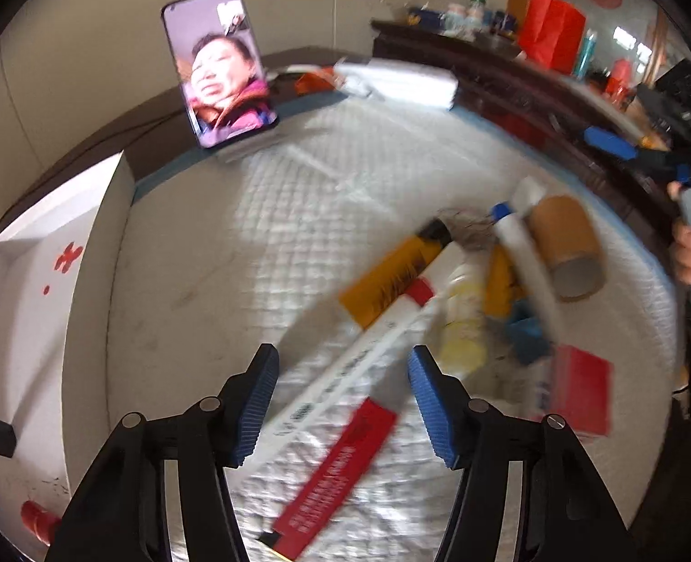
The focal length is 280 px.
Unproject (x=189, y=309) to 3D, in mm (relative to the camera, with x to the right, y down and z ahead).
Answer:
(-85, 15, 135)

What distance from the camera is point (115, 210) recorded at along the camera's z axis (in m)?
0.150

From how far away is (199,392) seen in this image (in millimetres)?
112

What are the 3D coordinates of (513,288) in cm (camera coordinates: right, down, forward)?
(9.1, 0.4, 13.2)

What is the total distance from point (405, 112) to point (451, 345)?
0.881 feet

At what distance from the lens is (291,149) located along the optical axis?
21.6 centimetres

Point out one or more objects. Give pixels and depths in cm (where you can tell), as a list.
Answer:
- red-and-white carton [578, 397]
- orange tube [391, 274]: 13.2 cm
- white tray [37, 283]
- cardboard roll [564, 251]: 11.5 cm
- red band [419, 292]
- yellow bottle [464, 315]: 11.8 cm

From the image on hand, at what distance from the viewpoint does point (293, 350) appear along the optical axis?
0.127 meters

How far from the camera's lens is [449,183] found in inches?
7.84

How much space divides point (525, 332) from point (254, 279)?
14.1 centimetres

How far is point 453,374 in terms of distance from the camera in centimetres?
11.5

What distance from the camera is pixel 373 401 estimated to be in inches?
4.52

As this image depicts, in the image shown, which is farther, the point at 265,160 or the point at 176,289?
the point at 265,160

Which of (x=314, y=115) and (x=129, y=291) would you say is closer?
(x=129, y=291)

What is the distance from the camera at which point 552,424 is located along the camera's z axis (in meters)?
0.059

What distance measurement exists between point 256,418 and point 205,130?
215mm

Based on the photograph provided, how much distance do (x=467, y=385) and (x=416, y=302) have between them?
0.046 m

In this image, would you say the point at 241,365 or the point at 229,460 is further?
the point at 241,365
